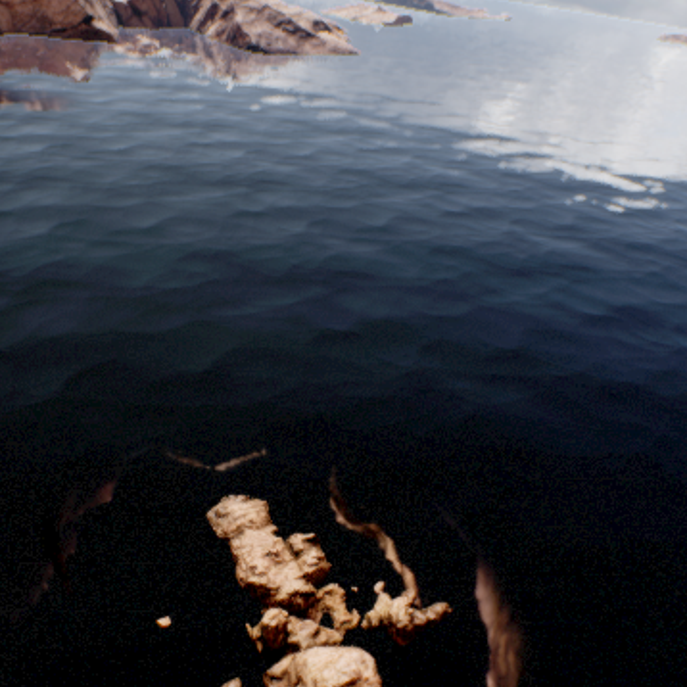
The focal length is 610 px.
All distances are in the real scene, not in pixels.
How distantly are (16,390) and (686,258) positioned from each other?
57.4 metres

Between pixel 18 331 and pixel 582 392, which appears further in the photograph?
pixel 582 392

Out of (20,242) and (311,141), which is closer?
(20,242)

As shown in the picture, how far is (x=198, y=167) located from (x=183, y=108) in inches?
957

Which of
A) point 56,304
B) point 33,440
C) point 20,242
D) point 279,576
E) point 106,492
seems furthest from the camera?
point 20,242

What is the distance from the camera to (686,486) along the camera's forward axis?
31.4 metres

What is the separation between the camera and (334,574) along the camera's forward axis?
22395 millimetres

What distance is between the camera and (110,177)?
5603 cm

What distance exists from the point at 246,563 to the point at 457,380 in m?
18.7

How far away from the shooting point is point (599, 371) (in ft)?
131

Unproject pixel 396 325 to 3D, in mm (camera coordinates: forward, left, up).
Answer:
(40697, -3199, 980)

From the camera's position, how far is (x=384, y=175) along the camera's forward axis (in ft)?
227

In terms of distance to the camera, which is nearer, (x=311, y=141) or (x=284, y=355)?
(x=284, y=355)

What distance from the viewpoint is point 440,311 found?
4347cm

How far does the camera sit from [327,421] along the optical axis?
30578mm

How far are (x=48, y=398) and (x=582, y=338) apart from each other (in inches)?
1322

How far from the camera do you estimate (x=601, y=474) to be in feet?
101

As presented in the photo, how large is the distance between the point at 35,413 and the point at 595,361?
108 feet

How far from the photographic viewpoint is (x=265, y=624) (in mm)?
18713

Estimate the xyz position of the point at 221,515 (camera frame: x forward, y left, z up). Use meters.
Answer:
(23.44, 4.88, -6.85)

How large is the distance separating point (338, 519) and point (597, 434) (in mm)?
16315

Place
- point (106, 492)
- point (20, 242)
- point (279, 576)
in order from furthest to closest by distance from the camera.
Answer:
point (20, 242) → point (106, 492) → point (279, 576)

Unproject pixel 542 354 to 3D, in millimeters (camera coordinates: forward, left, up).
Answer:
(40659, -12215, -912)
